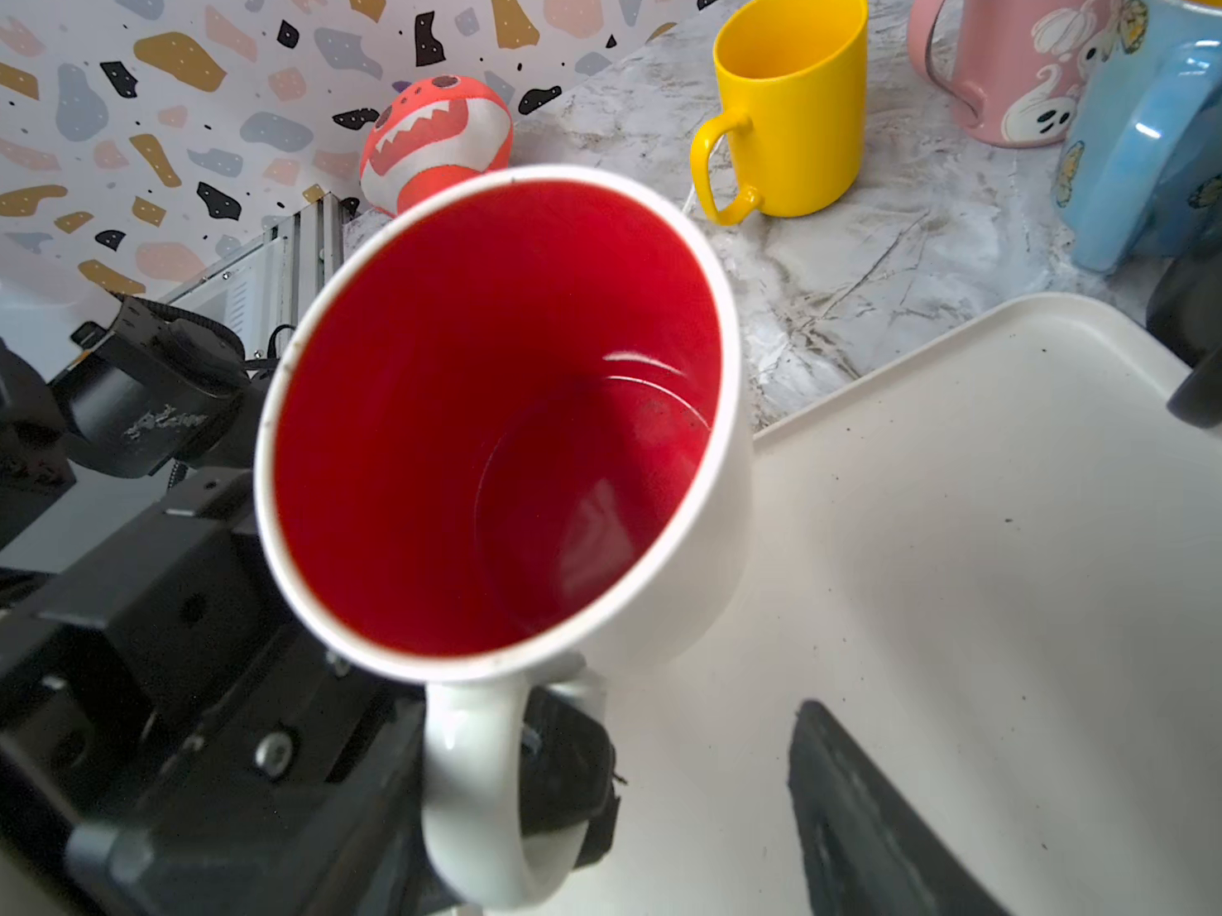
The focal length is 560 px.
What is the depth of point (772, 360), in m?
0.33
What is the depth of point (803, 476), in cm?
28.5
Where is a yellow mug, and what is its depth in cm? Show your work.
Location: (795, 41)
Edges: (723, 99), (865, 107)
Apparent size = √((865 - 723)² + (107 - 99)²) = 142 px
True size ≈ 8.1 cm
Depth = focal length · true size / apparent size = 560 · 8.1 / 142 = 31.9 cm
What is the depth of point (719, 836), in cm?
22.9
